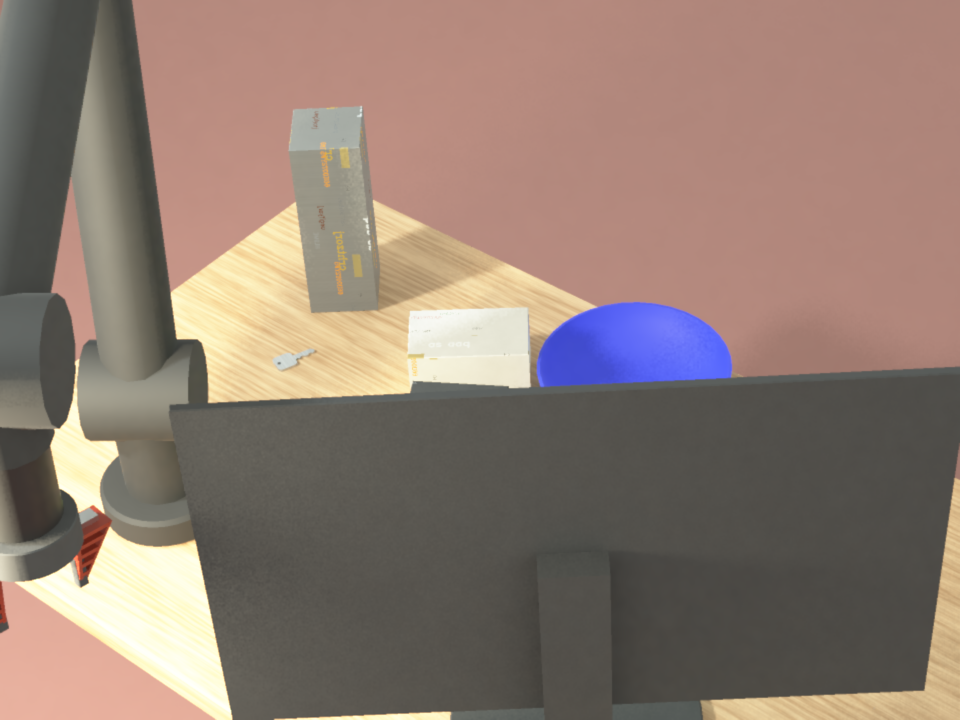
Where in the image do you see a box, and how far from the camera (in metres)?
(470, 346), 2.097 metres

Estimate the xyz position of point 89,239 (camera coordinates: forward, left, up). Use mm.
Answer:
(1835, 344, 106)

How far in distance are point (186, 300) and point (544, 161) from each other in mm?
1329

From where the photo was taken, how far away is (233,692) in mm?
1697

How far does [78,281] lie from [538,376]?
4.729 feet

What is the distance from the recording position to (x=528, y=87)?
367.2 cm

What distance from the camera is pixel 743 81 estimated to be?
3.651 meters

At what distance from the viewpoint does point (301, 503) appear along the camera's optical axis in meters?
1.552

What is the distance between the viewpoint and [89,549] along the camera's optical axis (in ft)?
5.242

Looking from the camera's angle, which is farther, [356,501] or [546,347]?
[546,347]

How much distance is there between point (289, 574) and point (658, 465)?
301 mm

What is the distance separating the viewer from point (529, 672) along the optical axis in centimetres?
168.6

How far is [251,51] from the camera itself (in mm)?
3803

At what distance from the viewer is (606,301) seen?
10.586ft

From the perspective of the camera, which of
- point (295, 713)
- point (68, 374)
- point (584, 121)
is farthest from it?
point (584, 121)

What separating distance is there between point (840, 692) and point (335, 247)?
2.511ft

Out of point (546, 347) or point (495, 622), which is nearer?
point (495, 622)

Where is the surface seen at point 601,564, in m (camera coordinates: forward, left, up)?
(1.579, -0.092, -0.155)
